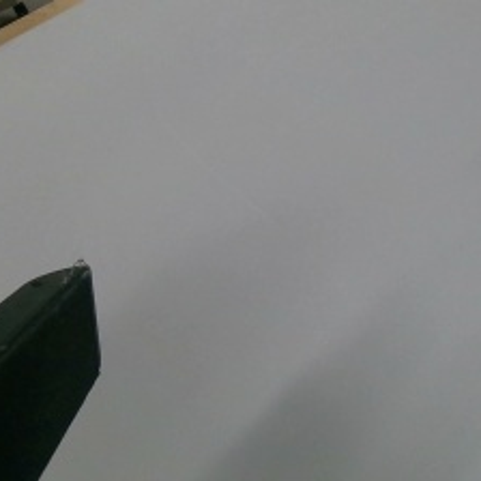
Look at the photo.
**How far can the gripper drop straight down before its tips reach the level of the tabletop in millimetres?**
54 mm

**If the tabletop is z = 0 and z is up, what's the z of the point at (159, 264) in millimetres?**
0 mm

